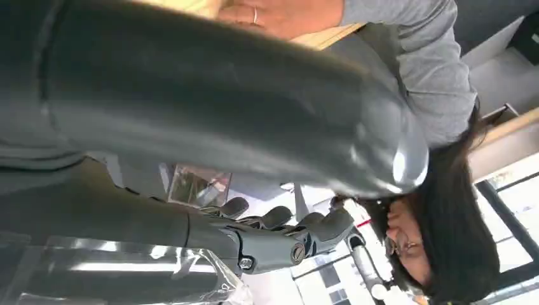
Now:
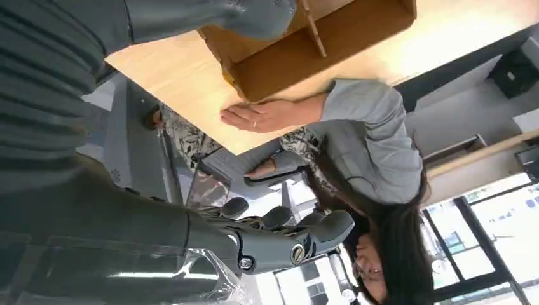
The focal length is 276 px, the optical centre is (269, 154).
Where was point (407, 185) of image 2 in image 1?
[455, 114]
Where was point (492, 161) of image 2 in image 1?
[525, 133]
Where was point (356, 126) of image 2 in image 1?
[381, 54]
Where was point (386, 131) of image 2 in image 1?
[431, 34]
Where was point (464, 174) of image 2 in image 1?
[492, 151]
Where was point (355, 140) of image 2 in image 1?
[380, 70]
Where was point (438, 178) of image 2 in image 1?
hidden
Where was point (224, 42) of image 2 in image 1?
out of view
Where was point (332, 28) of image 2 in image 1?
out of view
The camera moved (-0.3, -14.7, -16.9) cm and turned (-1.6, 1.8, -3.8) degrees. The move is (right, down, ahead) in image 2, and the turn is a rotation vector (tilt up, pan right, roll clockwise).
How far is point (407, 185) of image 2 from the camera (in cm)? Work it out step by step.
Same point in image 1: (455, 114)
Lens distortion: small
Corrected for the turn = (455, 114) rotated by (1.6, -1.8, 3.8) degrees = (446, 119)
Disparity in y = 119 - 185 = -66 px
Pixels from centre = 119 - 154 = -35 px
Depth = (focal length * move down - pixels from centre * move ahead) / disparity = (276 * (-14.7) - (-35) * (-16.9)) / (-66) = (-4057.2 - 591.5) / (-66) = -4648.7 / (-66) = 70.4 cm
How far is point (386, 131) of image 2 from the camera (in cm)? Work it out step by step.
Same point in image 1: (431, 34)
Lens distortion: small
Corrected for the turn = (431, 34) rotated by (1.6, -1.8, 3.8) degrees = (429, 38)
Disparity in y = 38 - 131 = -93 px
Pixels from centre = 38 - 154 = -116 px
Depth = (focal length * move down - pixels from centre * move ahead) / disparity = (276 * (-14.7) - (-116) * (-16.9)) / (-93) = (-4057.2 - 1960.4) / (-93) = -6017.6 / (-93) = 64.7 cm
